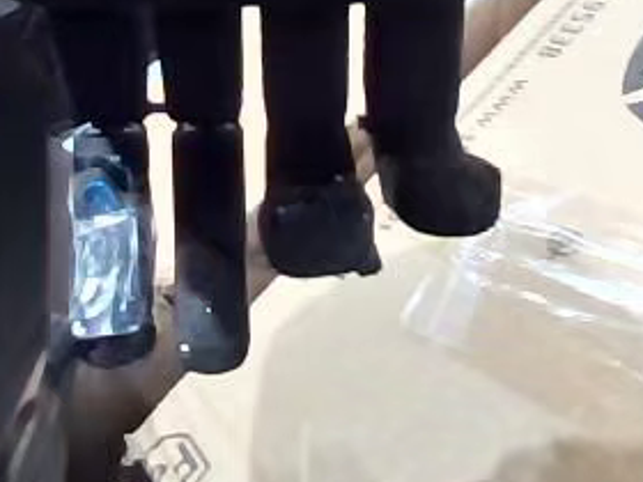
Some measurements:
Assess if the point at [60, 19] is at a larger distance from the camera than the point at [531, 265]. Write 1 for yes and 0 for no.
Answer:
0
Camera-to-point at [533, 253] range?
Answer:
~243 mm
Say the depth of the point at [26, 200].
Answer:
~62 mm
